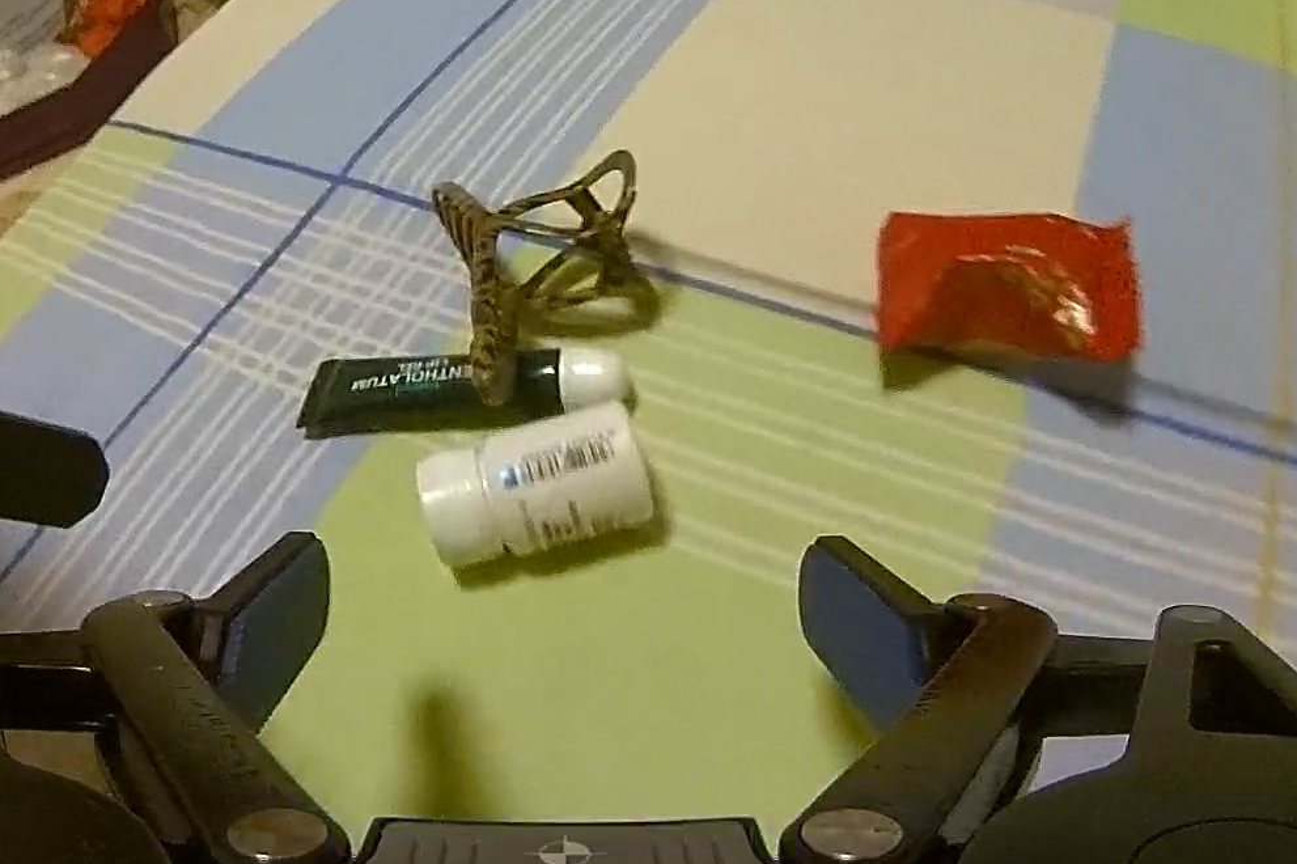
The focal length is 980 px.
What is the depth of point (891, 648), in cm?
10.1
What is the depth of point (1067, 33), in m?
0.306
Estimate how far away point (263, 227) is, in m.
0.302
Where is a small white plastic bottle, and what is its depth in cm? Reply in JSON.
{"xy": [533, 488], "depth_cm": 19.8}
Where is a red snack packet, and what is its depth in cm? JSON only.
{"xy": [961, 282], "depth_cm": 21.5}
